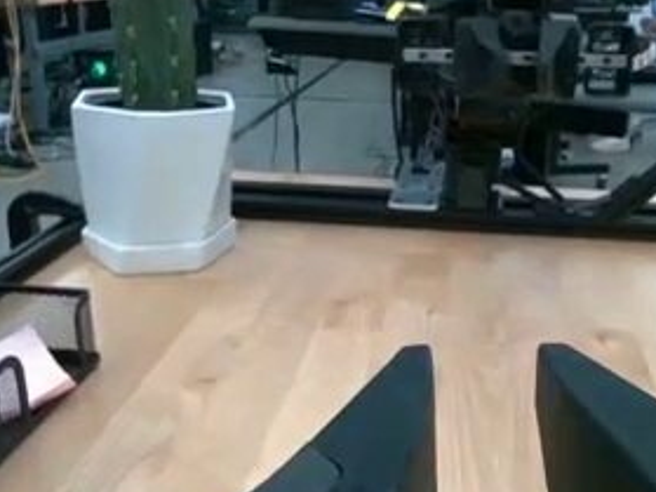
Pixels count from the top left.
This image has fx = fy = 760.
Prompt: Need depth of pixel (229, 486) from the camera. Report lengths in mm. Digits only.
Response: 401

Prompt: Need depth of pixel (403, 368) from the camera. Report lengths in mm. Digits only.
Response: 97

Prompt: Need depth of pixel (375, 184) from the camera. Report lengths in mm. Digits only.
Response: 882

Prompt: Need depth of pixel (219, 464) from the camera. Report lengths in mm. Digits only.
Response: 418

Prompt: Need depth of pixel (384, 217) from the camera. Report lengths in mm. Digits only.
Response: 771

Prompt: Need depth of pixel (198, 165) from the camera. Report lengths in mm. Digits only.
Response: 643

